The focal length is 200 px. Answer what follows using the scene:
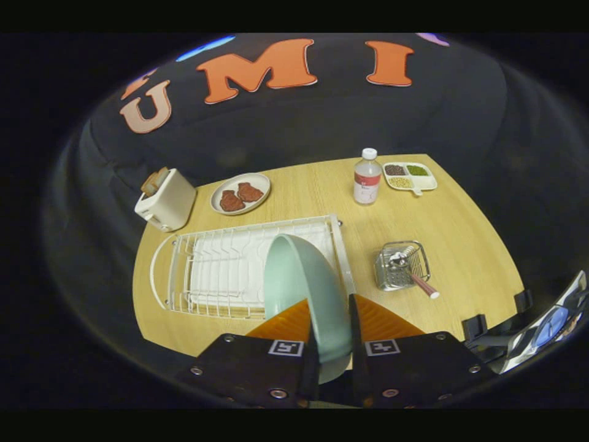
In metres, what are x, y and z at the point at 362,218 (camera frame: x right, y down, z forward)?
(0.163, -0.009, 0.467)

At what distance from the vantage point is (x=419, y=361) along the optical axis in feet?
0.153

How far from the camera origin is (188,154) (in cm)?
62.8

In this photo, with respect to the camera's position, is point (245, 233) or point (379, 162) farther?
point (379, 162)

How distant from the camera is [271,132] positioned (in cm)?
58.1

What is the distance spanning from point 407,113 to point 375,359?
703mm

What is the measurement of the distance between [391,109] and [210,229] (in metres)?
0.678

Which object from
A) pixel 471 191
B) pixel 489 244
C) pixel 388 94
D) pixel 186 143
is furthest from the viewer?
pixel 471 191

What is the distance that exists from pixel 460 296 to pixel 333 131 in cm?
63.5

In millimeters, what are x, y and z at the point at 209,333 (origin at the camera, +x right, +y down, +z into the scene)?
(-210, 285, 364)

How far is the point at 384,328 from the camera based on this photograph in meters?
0.082

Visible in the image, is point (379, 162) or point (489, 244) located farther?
point (379, 162)

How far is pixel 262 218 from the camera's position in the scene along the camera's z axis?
0.525m

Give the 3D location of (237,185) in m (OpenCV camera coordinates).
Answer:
(-0.185, -0.128, 0.615)

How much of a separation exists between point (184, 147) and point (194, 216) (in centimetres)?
29.3

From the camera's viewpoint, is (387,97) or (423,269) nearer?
(423,269)

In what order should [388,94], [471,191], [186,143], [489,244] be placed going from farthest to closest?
[471,191] > [186,143] > [388,94] > [489,244]

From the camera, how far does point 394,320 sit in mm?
88

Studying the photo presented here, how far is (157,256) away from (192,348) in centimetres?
33.4

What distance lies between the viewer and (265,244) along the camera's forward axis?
18.38 inches

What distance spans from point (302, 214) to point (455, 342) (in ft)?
1.531

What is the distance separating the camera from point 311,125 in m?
0.557

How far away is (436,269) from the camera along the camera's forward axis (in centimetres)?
35.2
